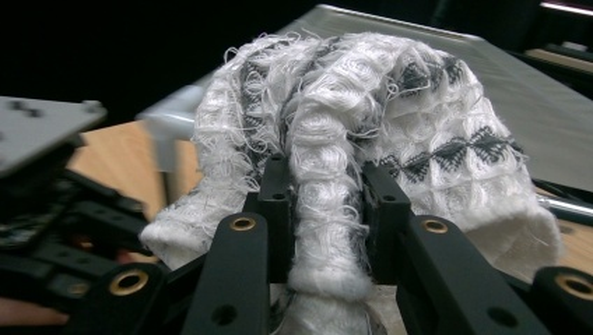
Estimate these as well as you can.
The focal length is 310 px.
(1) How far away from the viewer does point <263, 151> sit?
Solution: The distance from the camera to point <263, 151> is 10.8 centimetres.
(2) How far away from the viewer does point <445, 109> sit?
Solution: The distance from the camera to point <445, 109> is 11.1 centimetres.
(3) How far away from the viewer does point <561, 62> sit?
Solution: The distance from the camera to point <561, 62> is 102.5 centimetres.
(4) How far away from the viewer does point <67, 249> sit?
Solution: The distance from the camera to point <67, 249> is 16.0 centimetres.
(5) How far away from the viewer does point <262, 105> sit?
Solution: The distance from the camera to point <262, 105> is 10.8 centimetres.
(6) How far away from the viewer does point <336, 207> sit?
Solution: The distance from the camera to point <336, 207> is 8.5 centimetres.
